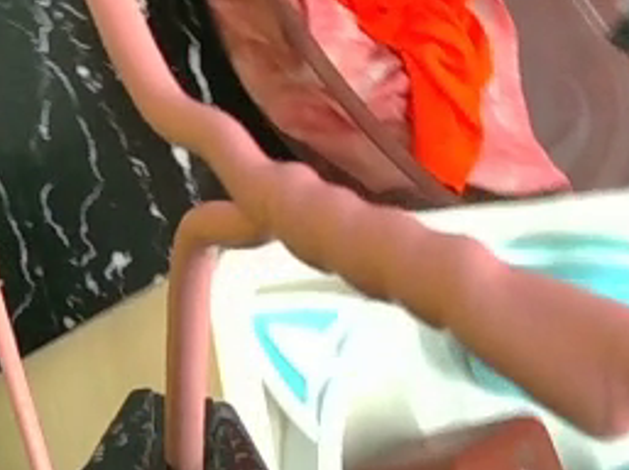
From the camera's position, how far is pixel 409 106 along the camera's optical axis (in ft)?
2.42

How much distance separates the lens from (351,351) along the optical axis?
1.080 ft

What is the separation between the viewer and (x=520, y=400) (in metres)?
0.41

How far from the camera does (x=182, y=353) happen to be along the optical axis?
118 mm

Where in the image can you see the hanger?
[397, 263]

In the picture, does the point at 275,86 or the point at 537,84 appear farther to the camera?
the point at 537,84

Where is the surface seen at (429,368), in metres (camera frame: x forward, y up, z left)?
(0.390, -0.054, -0.045)

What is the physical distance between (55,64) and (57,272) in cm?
14.3

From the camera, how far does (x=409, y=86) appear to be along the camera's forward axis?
739mm

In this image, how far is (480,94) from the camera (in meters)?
0.81

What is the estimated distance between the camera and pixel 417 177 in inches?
26.03

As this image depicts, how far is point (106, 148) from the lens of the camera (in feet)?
2.04

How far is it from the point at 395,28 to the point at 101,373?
0.43 meters

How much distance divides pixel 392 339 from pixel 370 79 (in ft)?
1.15

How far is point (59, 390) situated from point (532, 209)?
0.680ft

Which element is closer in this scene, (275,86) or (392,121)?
(275,86)

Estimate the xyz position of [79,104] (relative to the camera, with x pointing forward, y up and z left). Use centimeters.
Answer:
(61.9, 8.6, 15.5)
